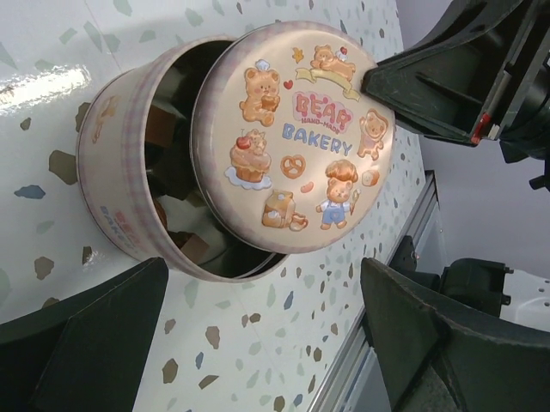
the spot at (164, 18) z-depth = 8.5 inches
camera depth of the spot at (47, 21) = 6.5 inches
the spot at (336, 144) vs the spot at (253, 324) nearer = The spot at (336, 144)
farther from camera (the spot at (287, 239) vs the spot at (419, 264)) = The spot at (419, 264)
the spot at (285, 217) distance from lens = 7.5 inches
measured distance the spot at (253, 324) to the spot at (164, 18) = 9.5 inches
